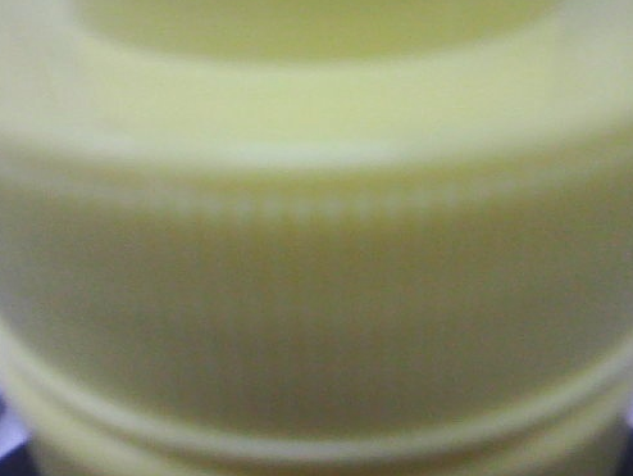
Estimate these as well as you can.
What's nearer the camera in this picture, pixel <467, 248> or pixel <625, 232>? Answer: Of pixel <467, 248> and pixel <625, 232>, the one in front from the camera's view is pixel <467, 248>.
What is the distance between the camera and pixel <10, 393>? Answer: From where the picture was taken, pixel <10, 393> is about 172 millimeters away.
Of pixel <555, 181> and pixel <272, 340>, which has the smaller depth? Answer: Between pixel <555, 181> and pixel <272, 340>, the one that comes first in depth is pixel <272, 340>.
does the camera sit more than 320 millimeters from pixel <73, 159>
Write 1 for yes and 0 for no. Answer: 0
